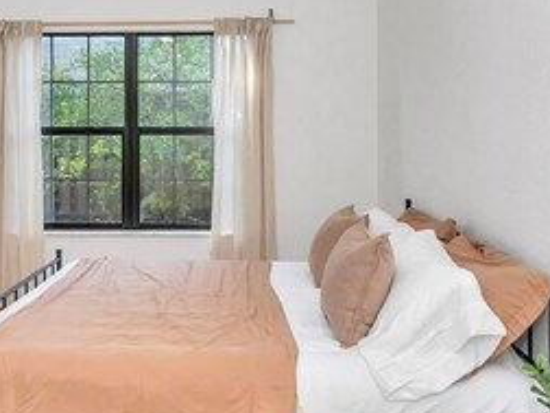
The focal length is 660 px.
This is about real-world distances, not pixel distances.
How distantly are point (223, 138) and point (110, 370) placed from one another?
2804 millimetres

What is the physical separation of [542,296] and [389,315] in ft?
1.56

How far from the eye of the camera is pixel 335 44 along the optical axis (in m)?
4.78

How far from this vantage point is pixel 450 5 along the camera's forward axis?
323 cm

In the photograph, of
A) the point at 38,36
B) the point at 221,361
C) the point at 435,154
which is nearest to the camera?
the point at 221,361

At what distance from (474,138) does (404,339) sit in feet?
3.87

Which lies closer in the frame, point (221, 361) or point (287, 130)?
point (221, 361)

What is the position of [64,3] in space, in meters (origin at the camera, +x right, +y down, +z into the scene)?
(-1.54, -1.48, 4.61)

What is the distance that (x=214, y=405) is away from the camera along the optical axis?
2.07 metres

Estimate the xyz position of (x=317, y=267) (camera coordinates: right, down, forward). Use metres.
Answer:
(0.20, 0.28, 3.27)

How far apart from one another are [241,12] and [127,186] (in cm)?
153

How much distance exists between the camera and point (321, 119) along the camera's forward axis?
4.84 meters

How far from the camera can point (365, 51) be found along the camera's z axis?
4.81 meters

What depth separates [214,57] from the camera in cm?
463

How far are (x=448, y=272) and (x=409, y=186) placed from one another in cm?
183

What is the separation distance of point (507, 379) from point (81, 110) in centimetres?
362

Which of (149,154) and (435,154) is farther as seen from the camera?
(149,154)

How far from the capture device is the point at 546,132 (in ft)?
7.58

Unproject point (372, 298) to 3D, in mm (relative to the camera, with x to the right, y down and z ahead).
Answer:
(327, 306, 2366)

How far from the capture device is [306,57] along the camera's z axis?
4769mm

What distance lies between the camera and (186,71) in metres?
4.82

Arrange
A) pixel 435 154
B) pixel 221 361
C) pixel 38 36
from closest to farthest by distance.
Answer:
pixel 221 361, pixel 435 154, pixel 38 36

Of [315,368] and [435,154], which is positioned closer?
[315,368]
